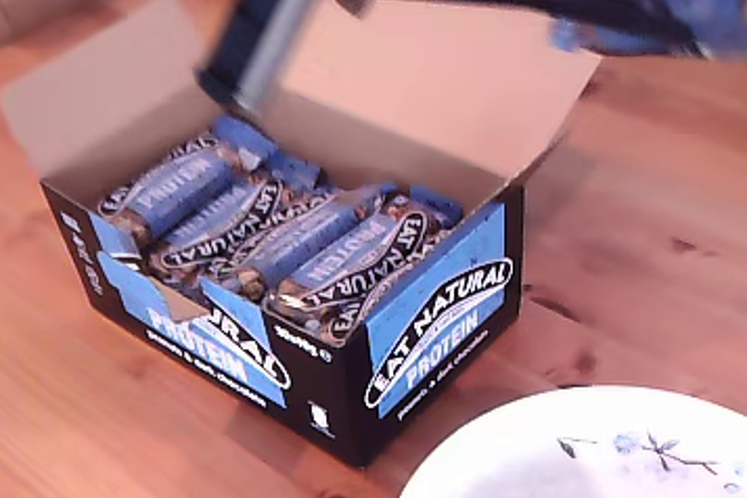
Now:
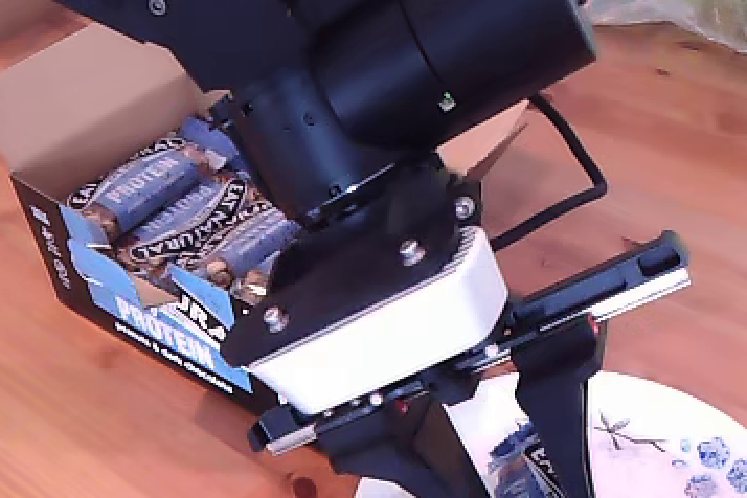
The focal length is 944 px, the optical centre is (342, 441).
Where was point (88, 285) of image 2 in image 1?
[120, 293]
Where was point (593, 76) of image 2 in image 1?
[642, 62]
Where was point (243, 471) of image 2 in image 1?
[276, 488]
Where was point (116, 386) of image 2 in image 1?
[148, 396]
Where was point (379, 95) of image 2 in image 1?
moved
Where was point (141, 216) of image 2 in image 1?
[173, 221]
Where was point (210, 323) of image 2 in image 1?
[242, 336]
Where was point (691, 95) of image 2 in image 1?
out of view
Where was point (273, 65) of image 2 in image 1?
moved
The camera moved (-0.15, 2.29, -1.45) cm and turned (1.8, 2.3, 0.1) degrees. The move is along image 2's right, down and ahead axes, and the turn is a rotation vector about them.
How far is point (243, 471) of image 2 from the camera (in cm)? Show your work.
Same point in image 1: (276, 488)
Lens distortion: small
With the camera's turn undone = (276, 488) rotated by (-1.8, -2.3, -0.1) degrees = (238, 518)
Shift in y = 518 − 471 = 47 px
Pixels from centre = 518 − 441 = 77 px
Depth = (focal length × move down − pixels from centre × move ahead) ÷ shift = (944 × 2.29 − 77 × (-1.45)) ÷ 47 = (2161.76 − (-111.65)) ÷ 47 = 2273.41 ÷ 47 = 48.4 cm
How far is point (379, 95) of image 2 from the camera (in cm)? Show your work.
Same point in image 1: it moved, so can't triangulate
Depth ≈ 27.3 cm
